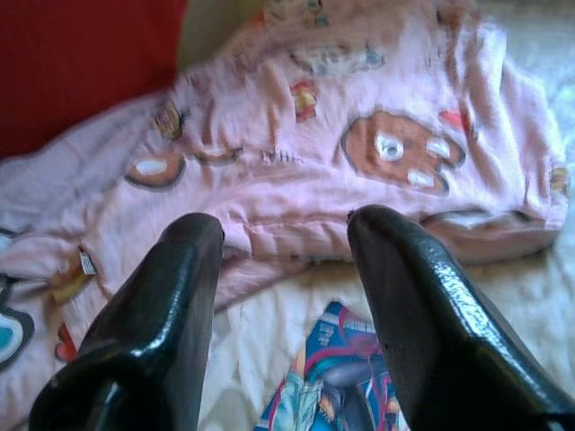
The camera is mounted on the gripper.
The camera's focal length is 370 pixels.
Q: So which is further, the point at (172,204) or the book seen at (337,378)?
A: The point at (172,204)
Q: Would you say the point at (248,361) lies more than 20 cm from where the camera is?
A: Yes
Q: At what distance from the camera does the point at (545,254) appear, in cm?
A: 46.6 cm
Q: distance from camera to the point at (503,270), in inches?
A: 17.7 in
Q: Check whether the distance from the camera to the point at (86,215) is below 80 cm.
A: Yes
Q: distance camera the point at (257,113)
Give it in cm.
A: 67.8 cm
